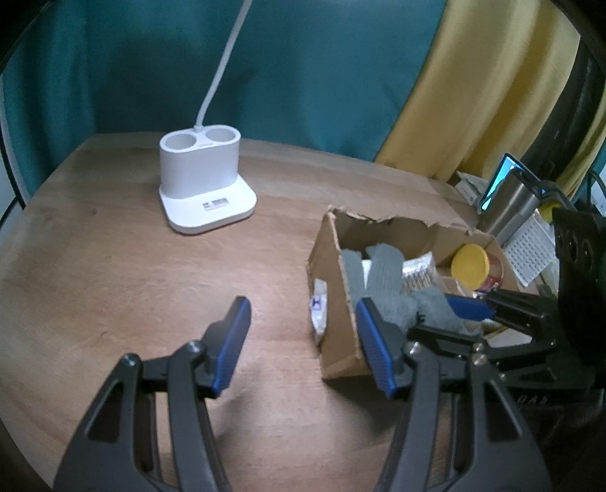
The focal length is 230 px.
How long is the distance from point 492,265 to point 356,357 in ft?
0.735

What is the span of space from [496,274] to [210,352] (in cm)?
30.4

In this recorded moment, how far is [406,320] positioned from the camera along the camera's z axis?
0.419 feet

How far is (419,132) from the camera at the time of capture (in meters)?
0.373

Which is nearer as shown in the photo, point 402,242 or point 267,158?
point 402,242

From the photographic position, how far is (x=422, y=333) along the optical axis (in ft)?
0.397

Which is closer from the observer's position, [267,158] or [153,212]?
[153,212]

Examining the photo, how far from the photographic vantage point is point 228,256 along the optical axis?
0.209m

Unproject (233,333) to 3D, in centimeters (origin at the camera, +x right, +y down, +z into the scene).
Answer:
(-2.9, 3.6, 8.8)

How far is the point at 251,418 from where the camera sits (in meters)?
0.124

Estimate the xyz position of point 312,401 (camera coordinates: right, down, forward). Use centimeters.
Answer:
(0.7, 11.4, 14.2)

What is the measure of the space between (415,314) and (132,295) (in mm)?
217

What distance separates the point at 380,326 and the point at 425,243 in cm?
17.1

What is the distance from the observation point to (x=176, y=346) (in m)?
0.143

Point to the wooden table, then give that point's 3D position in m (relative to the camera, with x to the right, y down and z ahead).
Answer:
(133, 273), at (-0.153, 0.025, 0.166)

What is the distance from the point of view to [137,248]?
0.600ft

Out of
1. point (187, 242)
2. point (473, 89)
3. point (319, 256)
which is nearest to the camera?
point (319, 256)

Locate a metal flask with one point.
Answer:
(511, 201)

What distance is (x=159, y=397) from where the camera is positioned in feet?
0.371

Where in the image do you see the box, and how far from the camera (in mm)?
(333, 242), 156 mm
